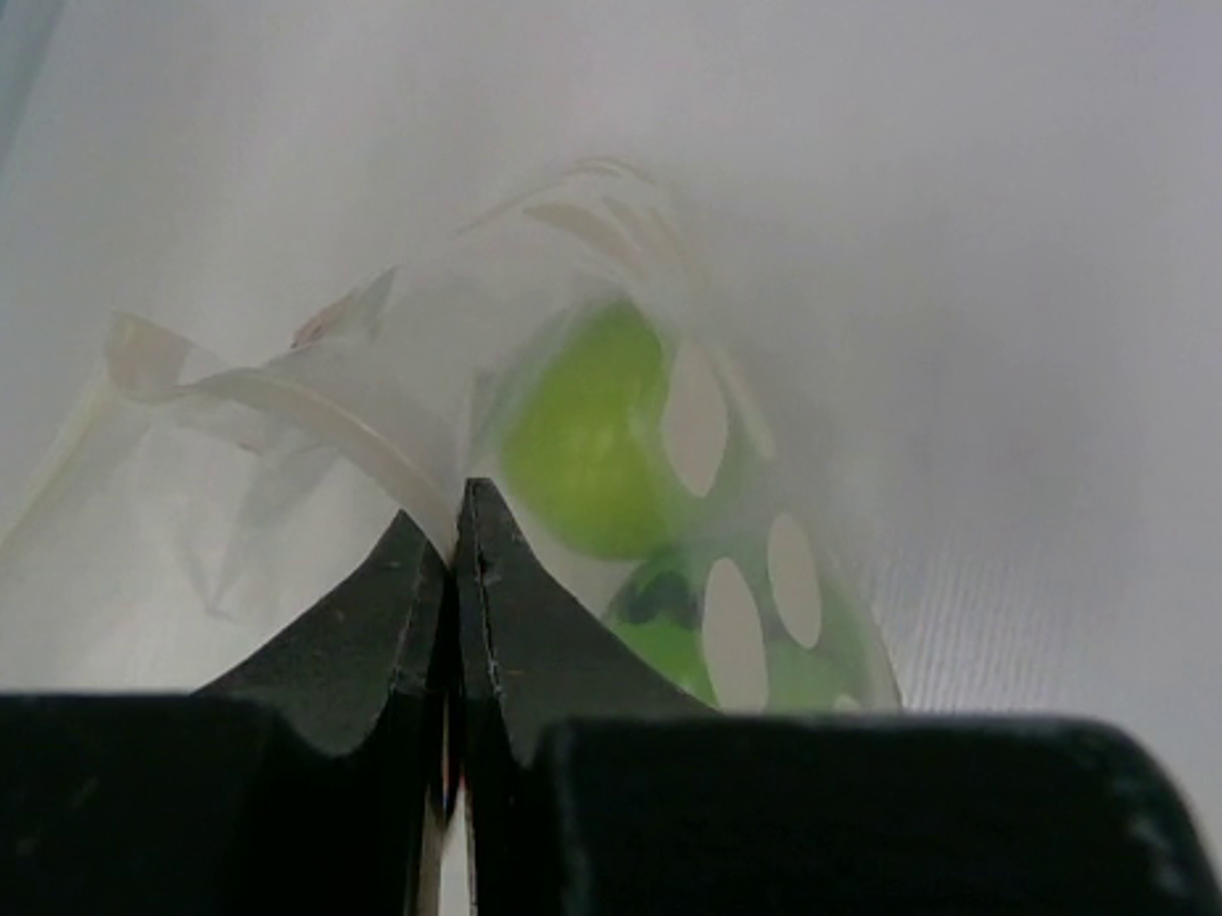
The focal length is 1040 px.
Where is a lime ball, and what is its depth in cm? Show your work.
Location: (581, 428)
Edges: (578, 328), (593, 554)
Size in pixels = √((593 - 578)² + (554 - 328)²) = 226 px
Physical size ≈ 7.9 cm
Distance = focal length × physical size / size in pixels = 1040 × 7.9 / 226 = 36.4 cm
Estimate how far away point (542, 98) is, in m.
0.409
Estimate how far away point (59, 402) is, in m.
0.424
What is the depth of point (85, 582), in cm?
39.1
